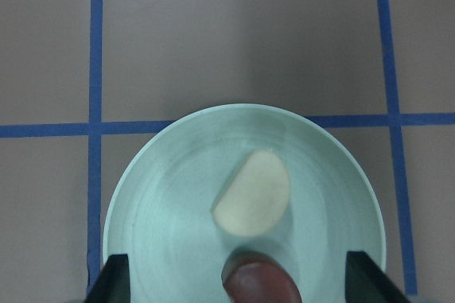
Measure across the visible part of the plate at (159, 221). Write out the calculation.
Real size: about 19.2 cm
Opposite edges: (107, 212), (380, 212)
Size in the image = 380 - 107 = 273 px
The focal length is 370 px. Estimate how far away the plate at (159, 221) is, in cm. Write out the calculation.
Distance from the camera = focal length * real size / size in the image = 370 * 19.2 / 273 = 26.0 cm
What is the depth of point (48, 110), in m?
0.29
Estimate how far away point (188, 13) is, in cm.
30.3
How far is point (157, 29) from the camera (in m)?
0.30
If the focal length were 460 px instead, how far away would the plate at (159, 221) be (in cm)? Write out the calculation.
Distance from the camera = focal length * real size / size in the image = 460 * 19.2 / 273 = 32.4 cm
